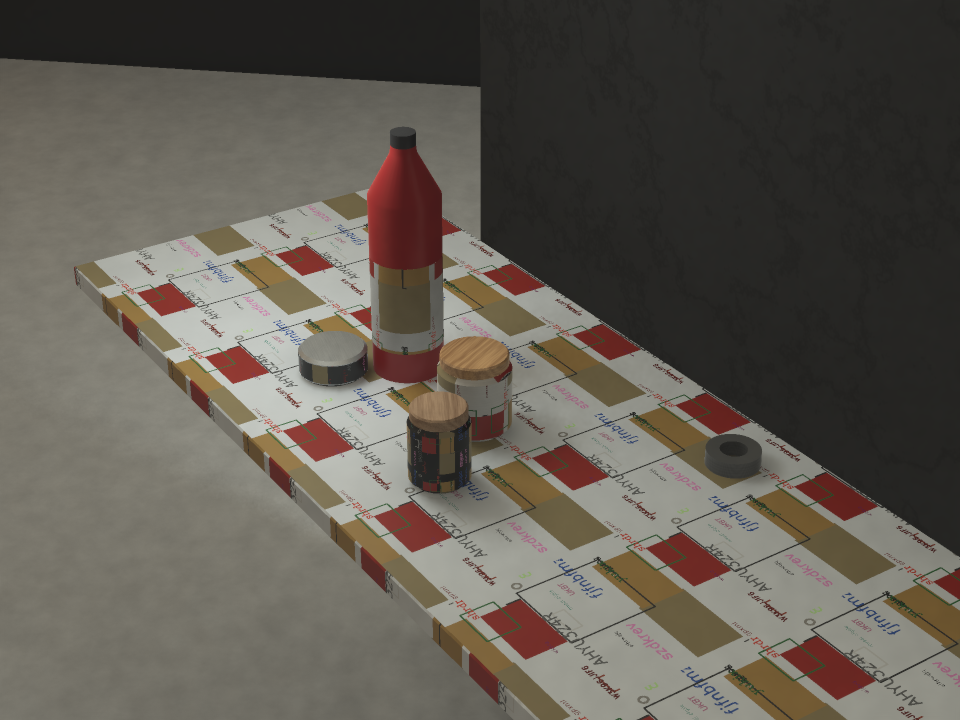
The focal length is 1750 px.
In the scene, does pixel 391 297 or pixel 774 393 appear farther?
pixel 774 393

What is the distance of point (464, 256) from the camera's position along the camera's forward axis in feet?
7.977

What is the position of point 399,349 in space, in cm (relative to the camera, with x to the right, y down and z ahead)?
(-9.7, -1.3, 210.8)

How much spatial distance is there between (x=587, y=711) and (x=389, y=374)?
63.8 cm

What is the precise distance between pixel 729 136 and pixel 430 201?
1.404ft

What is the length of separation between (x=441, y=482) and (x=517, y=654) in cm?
28.1

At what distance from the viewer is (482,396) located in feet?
6.491

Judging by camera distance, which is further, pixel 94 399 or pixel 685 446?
pixel 94 399

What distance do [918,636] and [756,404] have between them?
2.134ft

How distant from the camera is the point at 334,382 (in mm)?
2117

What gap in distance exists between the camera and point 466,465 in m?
1.917

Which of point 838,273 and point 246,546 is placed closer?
point 838,273

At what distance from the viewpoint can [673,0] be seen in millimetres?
2230

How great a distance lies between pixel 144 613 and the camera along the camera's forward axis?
10.508 ft

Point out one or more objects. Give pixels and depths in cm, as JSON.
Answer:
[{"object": "jar", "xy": [439, 442], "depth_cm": 188.3}]

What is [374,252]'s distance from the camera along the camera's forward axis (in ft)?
6.768

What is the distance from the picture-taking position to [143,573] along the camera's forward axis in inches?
130.25

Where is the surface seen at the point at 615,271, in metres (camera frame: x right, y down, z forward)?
(0.195, -0.127, 2.512)
